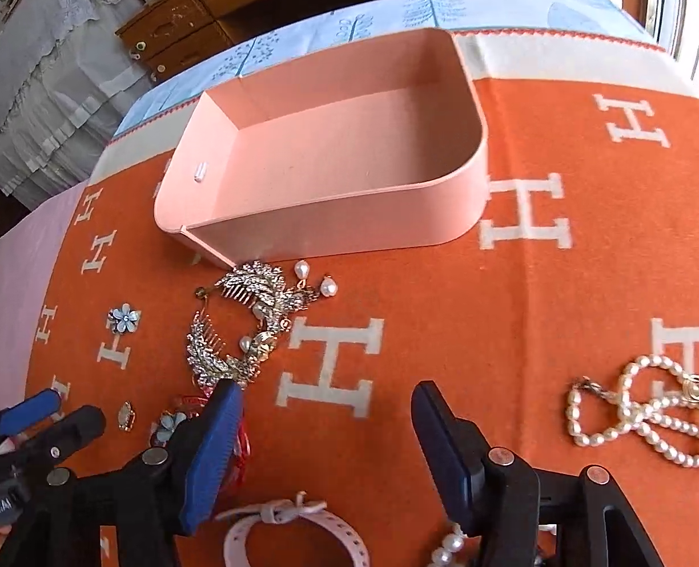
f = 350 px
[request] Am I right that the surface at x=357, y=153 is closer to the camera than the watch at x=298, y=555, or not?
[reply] No
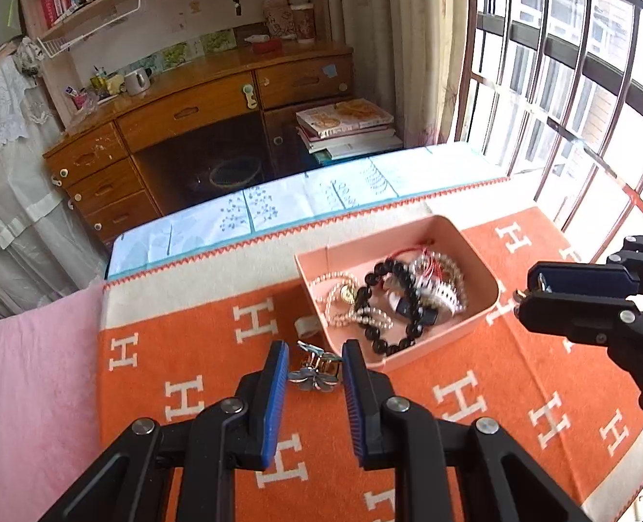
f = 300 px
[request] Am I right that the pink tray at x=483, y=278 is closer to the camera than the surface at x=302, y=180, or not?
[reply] Yes
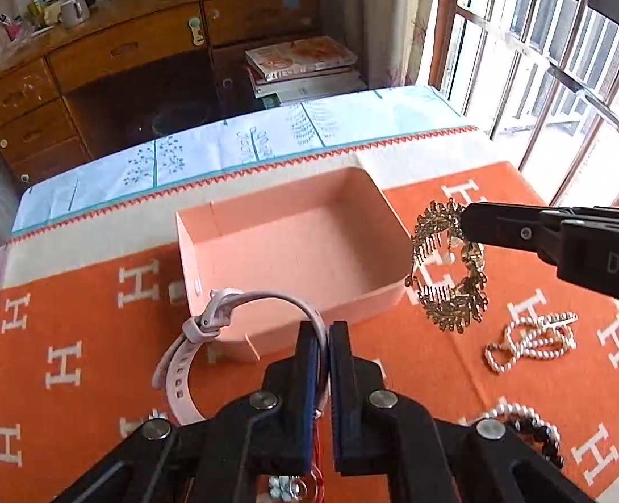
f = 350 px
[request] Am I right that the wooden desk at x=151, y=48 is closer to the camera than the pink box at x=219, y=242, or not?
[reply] No
